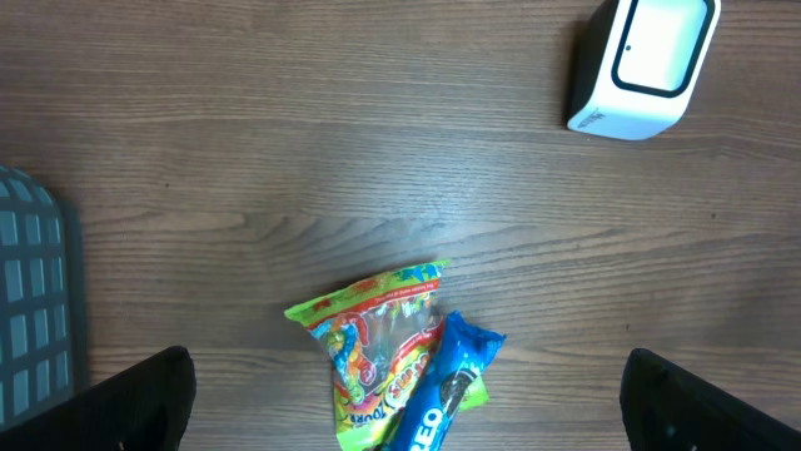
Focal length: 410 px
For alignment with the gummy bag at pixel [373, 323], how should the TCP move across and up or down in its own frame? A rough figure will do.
2 cm left / 14 cm down.
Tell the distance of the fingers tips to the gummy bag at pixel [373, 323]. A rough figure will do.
24 cm.
